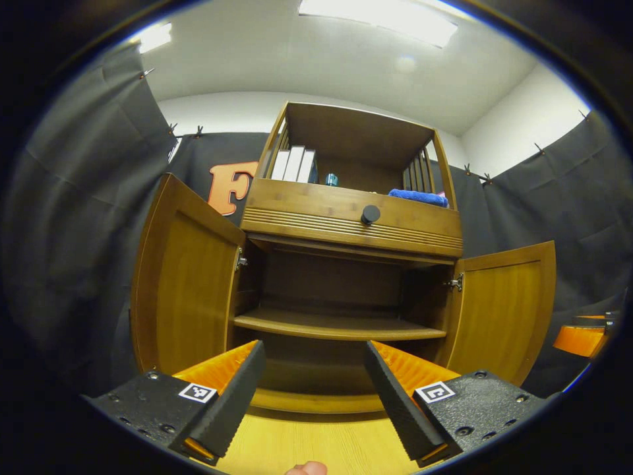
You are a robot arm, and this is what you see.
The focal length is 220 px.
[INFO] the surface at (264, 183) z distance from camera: 217 millimeters
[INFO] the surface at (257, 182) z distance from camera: 217 millimeters
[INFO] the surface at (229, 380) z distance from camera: 69 millimeters
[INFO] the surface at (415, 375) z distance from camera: 73 millimeters
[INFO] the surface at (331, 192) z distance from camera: 216 millimeters
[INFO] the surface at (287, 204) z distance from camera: 216 millimeters
